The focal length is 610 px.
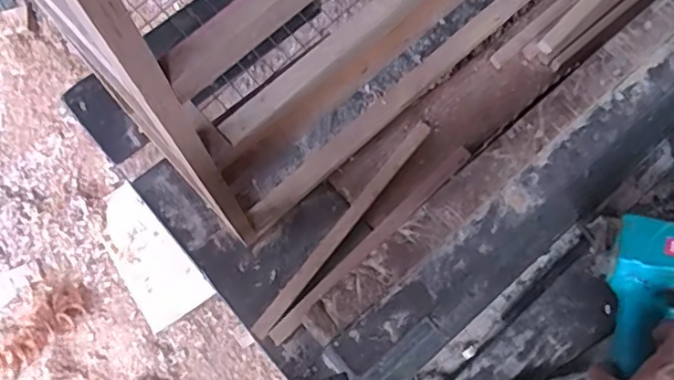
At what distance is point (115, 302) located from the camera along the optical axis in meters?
1.286

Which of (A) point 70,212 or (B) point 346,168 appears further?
(A) point 70,212

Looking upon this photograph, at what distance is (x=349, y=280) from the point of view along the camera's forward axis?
56.9 cm

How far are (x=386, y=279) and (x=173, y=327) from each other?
0.811m

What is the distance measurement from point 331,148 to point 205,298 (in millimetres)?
721

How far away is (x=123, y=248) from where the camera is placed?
129.5 centimetres

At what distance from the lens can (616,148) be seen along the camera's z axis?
0.668 meters

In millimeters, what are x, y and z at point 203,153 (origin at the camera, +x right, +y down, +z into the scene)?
(-86, -24, 389)

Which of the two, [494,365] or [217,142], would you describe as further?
[494,365]

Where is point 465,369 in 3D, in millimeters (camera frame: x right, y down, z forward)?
(127, 177, 600)

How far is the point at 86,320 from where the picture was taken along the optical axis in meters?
1.279

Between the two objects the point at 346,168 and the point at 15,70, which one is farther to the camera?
the point at 15,70

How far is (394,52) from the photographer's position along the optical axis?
522 millimetres

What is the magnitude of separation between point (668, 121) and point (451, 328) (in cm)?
34.5

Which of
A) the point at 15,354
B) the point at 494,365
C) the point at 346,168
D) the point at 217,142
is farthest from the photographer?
the point at 15,354

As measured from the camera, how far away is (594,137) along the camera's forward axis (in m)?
0.626

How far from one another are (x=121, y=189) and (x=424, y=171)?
2.874 ft

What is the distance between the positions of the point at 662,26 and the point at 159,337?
1.051m

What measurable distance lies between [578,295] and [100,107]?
0.559 meters

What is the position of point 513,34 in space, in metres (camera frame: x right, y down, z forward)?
(0.208, -0.184, 0.716)

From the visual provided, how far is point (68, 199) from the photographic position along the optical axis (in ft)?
4.351

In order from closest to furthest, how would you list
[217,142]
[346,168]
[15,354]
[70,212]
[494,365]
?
[217,142], [494,365], [346,168], [15,354], [70,212]

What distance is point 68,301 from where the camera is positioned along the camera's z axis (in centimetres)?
128.9
